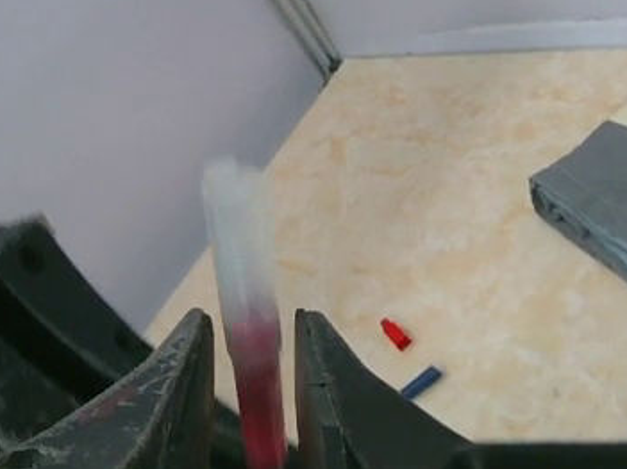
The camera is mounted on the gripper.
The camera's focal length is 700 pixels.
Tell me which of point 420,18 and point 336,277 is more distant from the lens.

point 420,18

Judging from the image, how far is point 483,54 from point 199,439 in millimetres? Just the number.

758

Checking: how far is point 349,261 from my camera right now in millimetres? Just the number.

714

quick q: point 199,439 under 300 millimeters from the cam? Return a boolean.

true

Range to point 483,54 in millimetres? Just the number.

815

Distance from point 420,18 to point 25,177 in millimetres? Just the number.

513

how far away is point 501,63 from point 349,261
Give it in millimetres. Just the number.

288

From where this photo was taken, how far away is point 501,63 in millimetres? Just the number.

789

